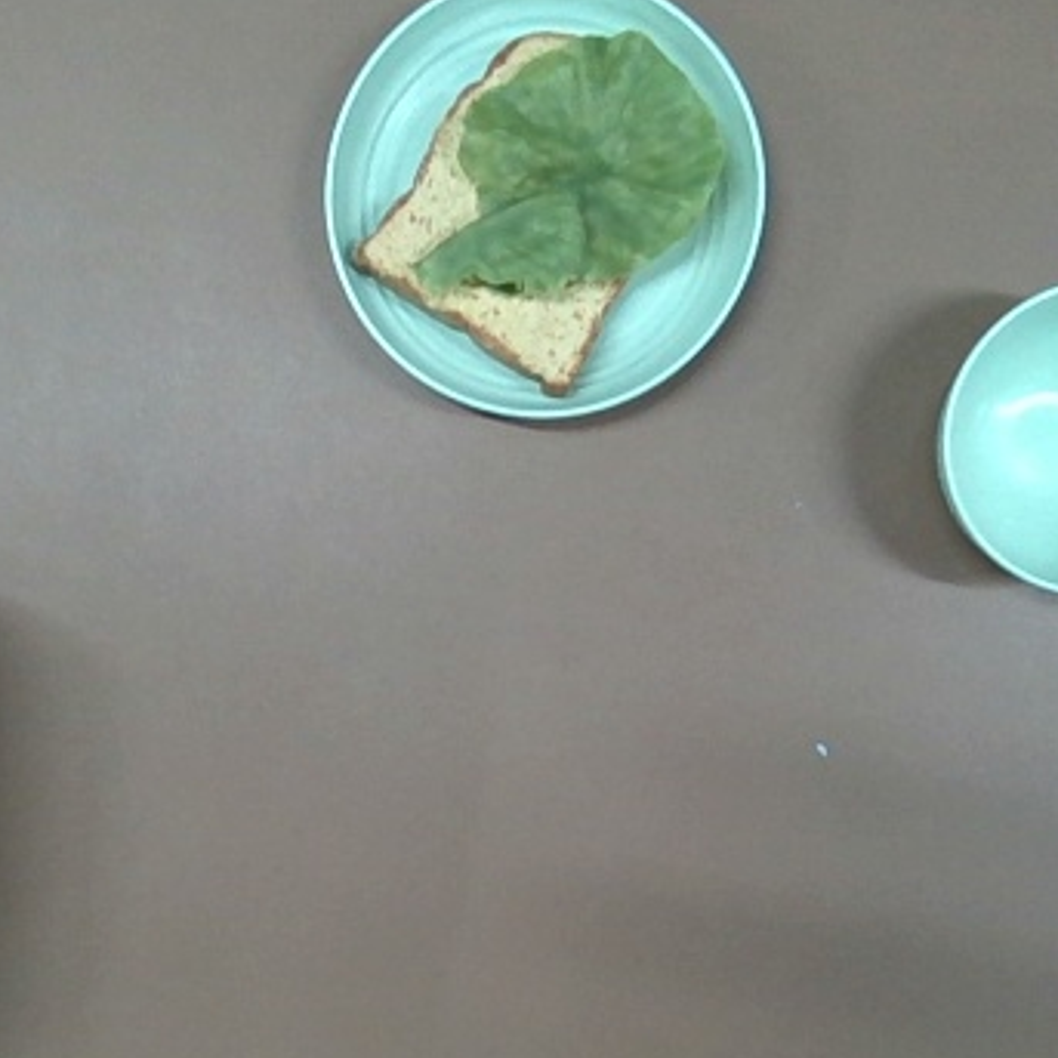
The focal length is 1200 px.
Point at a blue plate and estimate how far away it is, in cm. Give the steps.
Location: (445, 41)
Edge pixels: (325, 192), (763, 192)
Apparent size = 763 - 325 = 438 px
Real size ≈ 20.0 cm
Depth = focal length * real size / apparent size = 1200 * 20.0 / 438 = 54.8 cm
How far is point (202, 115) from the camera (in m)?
0.566
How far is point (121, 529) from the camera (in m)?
0.588
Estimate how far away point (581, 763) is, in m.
0.589
